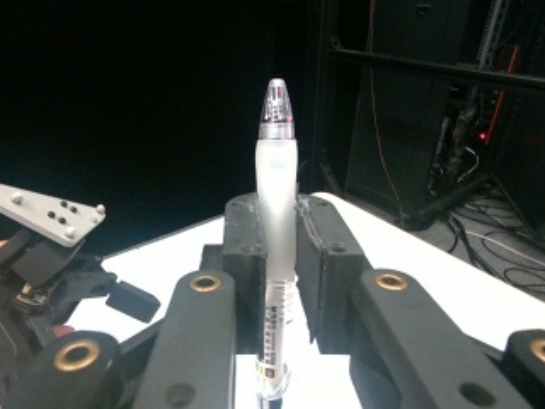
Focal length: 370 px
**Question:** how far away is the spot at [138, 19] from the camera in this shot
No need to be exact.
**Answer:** 0.7 m.

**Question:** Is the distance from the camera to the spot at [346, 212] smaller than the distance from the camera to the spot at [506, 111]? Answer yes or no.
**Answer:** Yes.

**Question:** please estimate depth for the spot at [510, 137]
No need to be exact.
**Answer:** 1.9 m.

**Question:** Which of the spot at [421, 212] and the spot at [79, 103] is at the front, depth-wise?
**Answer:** The spot at [79, 103].

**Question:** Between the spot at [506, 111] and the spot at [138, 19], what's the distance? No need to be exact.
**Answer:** 1.8 m.

